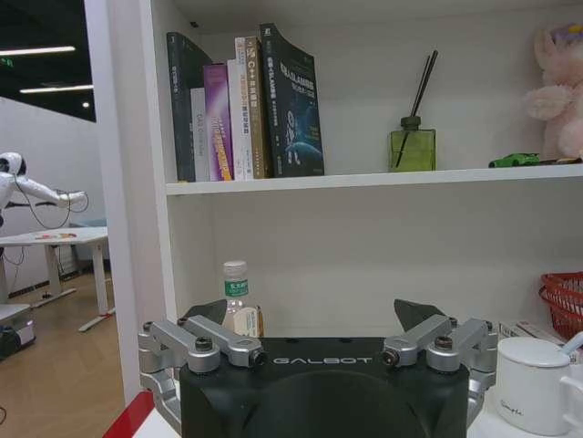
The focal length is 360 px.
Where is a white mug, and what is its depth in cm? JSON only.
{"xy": [535, 383], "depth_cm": 45.5}
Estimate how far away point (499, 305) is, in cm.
80.5
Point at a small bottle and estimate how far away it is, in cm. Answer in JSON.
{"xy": [412, 152], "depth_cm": 74.9}
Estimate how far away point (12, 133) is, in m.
4.120
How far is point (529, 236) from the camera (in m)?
0.782
